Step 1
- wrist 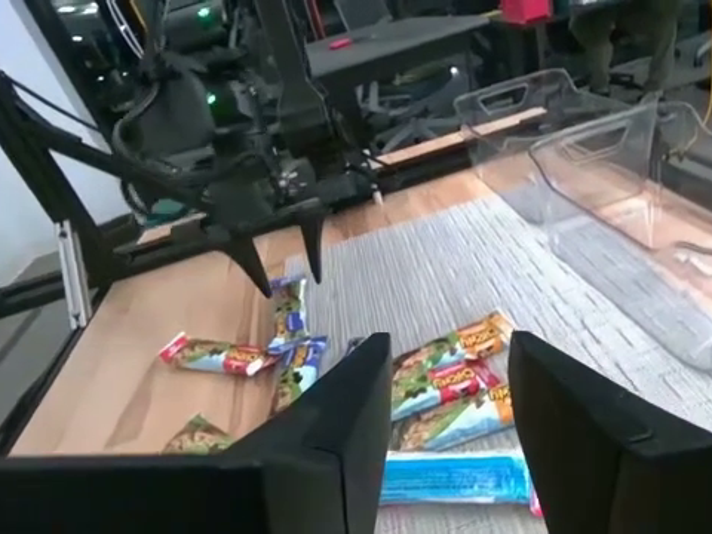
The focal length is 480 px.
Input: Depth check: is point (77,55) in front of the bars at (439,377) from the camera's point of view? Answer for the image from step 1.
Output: No
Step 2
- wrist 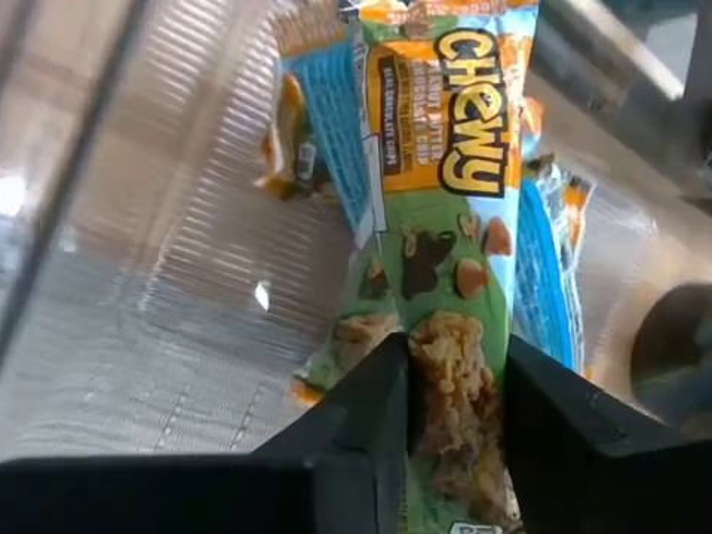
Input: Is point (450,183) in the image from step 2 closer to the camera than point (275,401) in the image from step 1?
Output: Yes
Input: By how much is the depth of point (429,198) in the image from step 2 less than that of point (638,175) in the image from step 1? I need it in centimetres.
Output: 45 cm
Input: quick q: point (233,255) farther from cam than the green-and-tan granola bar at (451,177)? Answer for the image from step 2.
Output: Yes
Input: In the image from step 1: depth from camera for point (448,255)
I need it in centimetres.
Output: Around 53 cm
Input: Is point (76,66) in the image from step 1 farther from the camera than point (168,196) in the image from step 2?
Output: Yes
